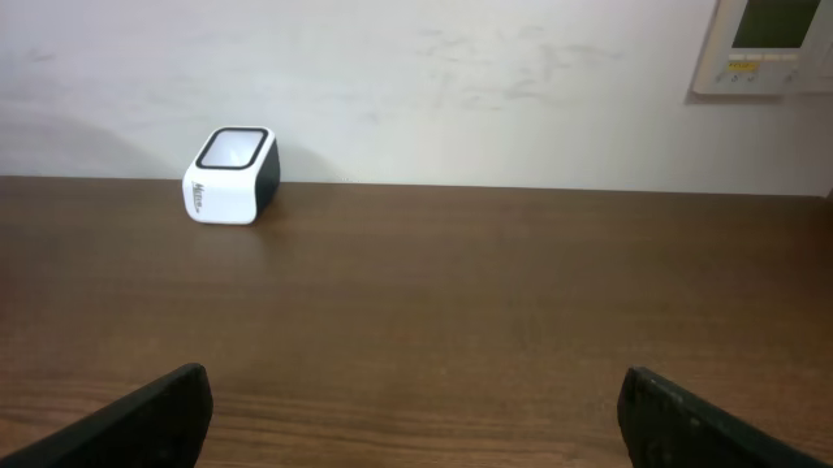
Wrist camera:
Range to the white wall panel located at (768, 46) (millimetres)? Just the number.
511
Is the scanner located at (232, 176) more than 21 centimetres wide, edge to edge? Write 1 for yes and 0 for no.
0
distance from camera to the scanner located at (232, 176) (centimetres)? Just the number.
49.7
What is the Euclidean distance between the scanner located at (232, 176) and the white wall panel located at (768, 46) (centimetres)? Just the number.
66.7
